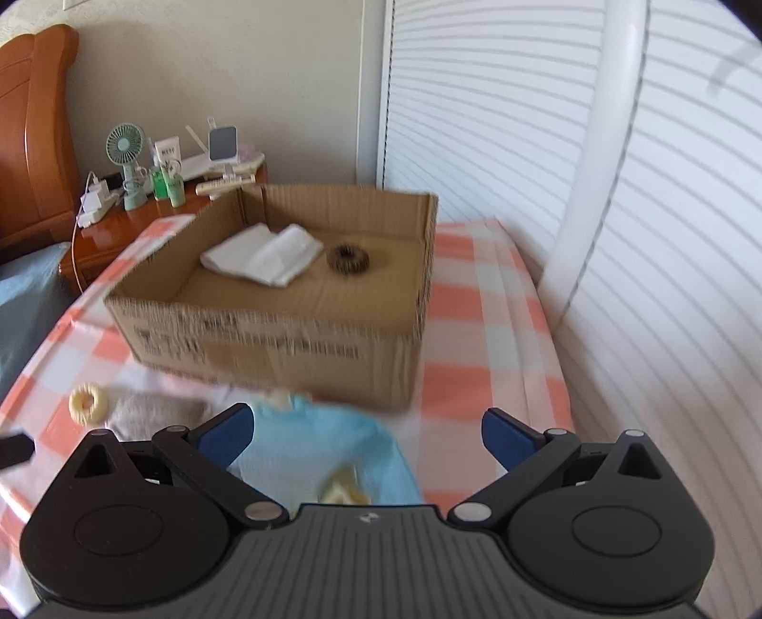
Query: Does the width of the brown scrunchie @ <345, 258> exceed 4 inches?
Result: Nope
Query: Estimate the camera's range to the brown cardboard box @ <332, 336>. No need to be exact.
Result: By my estimate, the brown cardboard box @ <332, 336> is 8 inches from the camera.
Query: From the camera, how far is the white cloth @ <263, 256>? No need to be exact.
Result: The camera sees the white cloth @ <263, 256> at a depth of 14 inches.
